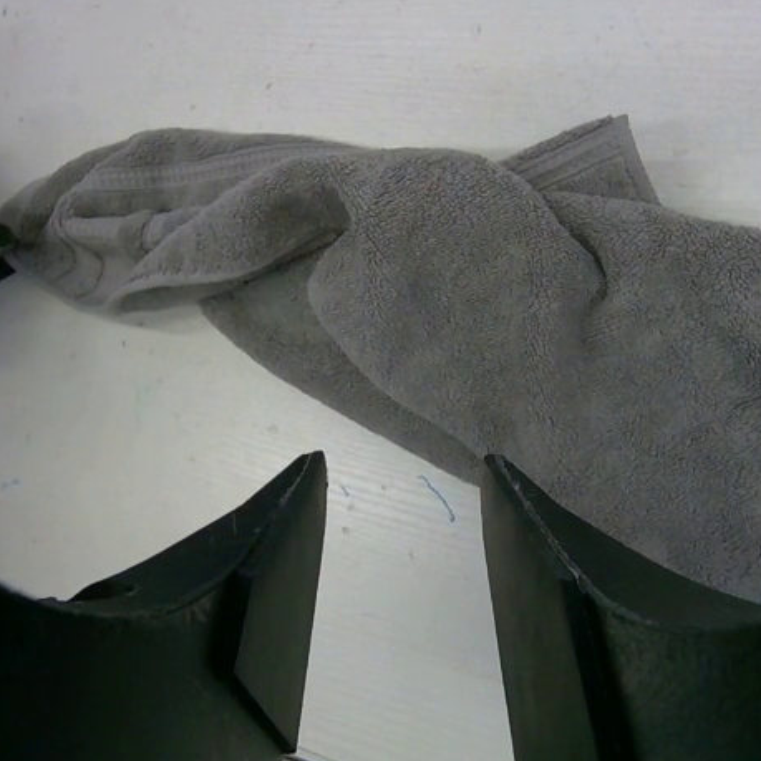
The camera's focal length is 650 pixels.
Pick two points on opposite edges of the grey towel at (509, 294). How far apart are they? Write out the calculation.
Physical size: about 13.9 cm
Edges: (434, 462), (586, 125)
Apparent size = sqrt((586 - 434)^2 + (462 - 125)^2) = 370 px
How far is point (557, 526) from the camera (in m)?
0.099
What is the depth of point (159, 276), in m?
0.273
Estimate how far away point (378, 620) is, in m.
0.292
